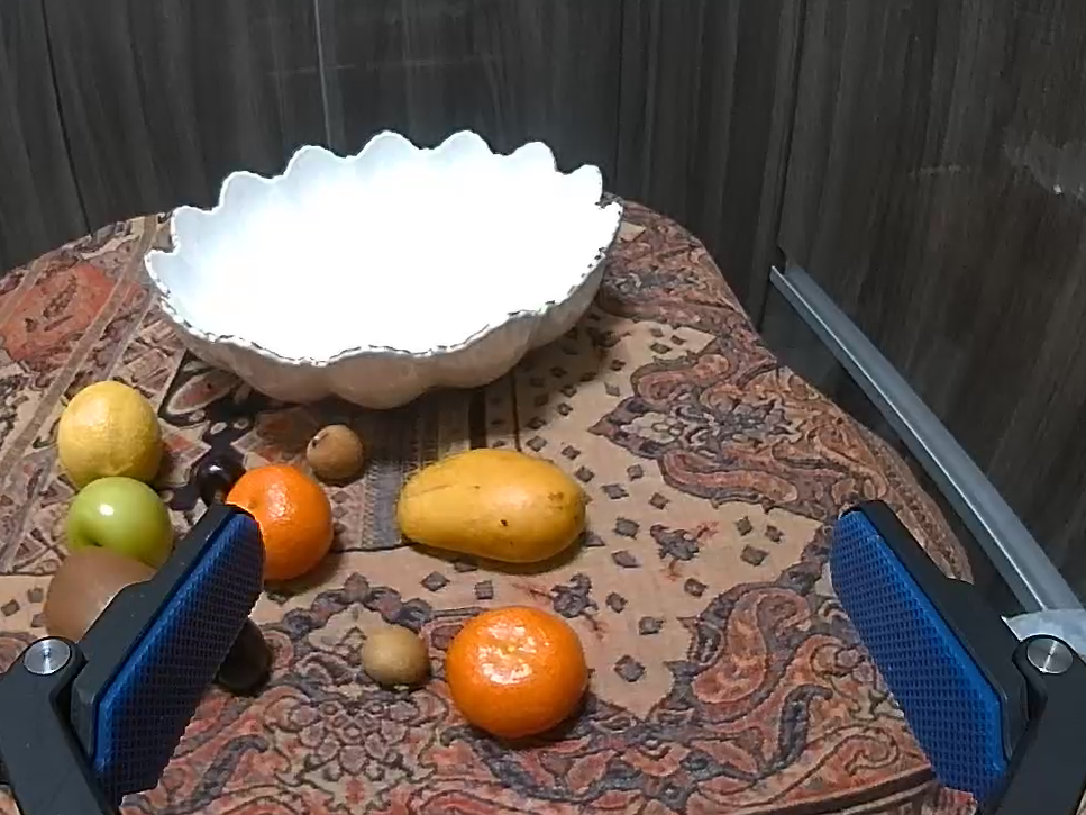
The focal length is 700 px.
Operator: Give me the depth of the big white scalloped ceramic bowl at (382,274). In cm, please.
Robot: 46.0 centimeters, roughly.
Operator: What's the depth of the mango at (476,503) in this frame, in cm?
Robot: That's 25.7 centimeters.
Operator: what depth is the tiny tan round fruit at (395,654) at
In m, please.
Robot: Around 0.210 meters.
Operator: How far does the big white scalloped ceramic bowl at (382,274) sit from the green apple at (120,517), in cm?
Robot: About 26.1 centimeters apart.
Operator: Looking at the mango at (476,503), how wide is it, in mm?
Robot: Around 44 millimeters, I'd say.
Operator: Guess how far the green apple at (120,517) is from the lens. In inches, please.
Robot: Close to 9.0 inches.
